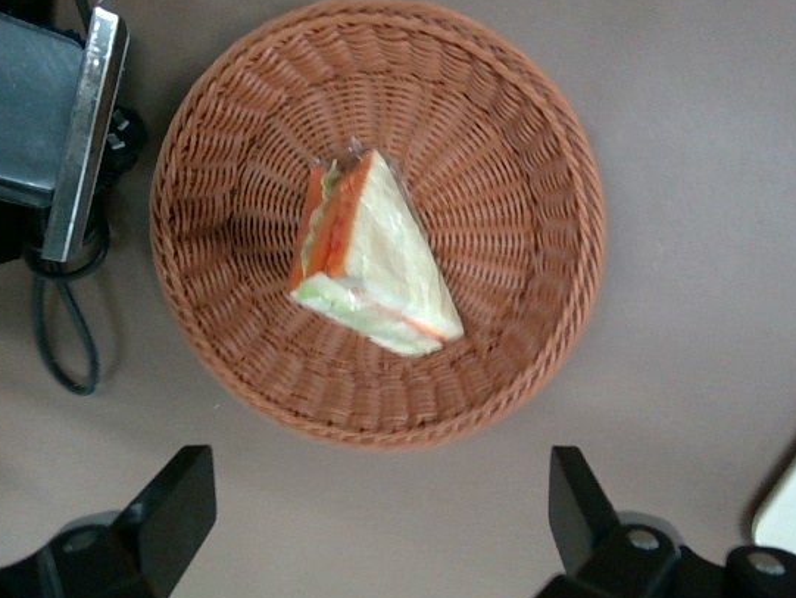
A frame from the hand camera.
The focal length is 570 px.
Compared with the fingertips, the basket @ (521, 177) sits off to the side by 77 mm right.
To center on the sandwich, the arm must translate left.
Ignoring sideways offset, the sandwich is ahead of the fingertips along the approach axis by 153 mm.
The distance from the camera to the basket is 392 mm.
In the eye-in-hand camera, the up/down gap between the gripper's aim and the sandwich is 35 mm up.
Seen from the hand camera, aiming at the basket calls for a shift up.
